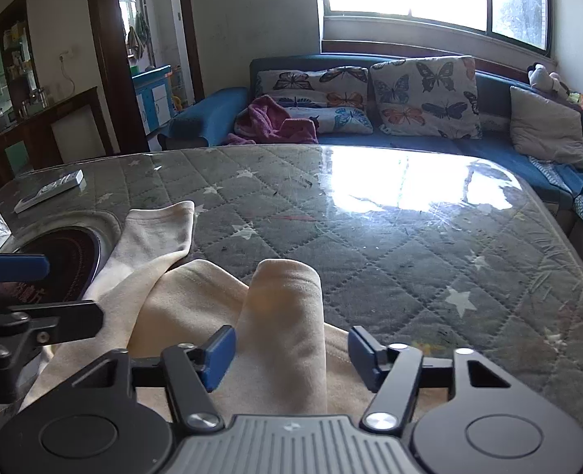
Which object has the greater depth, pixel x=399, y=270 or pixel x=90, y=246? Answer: Pixel x=90, y=246
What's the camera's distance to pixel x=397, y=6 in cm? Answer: 183.1 cm
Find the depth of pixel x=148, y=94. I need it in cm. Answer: 263.8 cm
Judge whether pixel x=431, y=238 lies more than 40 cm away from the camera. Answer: No
